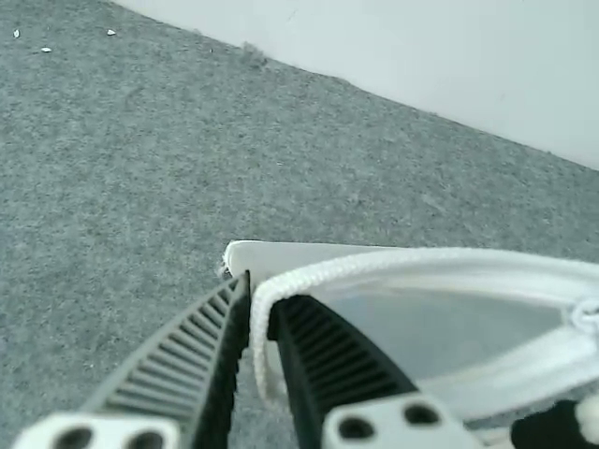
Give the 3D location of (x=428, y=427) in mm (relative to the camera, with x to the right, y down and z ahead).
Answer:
(22, 35, 73)

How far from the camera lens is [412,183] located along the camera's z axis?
1.144 feet

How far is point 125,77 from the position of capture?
37.8 centimetres

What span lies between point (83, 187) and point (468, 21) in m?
0.331

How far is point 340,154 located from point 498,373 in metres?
0.239

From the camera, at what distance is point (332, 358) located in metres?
0.095

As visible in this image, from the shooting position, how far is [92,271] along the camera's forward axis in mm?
277

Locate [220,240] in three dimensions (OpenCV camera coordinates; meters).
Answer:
(-0.055, 0.010, 0.300)

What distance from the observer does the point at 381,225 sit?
0.323 meters

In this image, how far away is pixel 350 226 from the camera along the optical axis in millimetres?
319

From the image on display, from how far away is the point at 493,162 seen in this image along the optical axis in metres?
0.374

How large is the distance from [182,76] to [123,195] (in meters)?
0.139

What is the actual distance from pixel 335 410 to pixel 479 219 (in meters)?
0.294

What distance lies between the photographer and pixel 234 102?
0.376 meters

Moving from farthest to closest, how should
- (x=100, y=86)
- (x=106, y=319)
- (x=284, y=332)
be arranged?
(x=100, y=86)
(x=106, y=319)
(x=284, y=332)

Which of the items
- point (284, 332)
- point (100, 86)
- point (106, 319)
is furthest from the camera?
point (100, 86)

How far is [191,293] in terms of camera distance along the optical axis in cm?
27.6

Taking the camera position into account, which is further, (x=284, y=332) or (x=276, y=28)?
(x=276, y=28)

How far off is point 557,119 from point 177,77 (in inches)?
13.59

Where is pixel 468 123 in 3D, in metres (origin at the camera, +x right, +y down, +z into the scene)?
(0.161, -0.099, 0.402)

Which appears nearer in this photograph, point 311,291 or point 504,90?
point 311,291

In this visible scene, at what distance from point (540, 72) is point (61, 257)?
40.0 cm
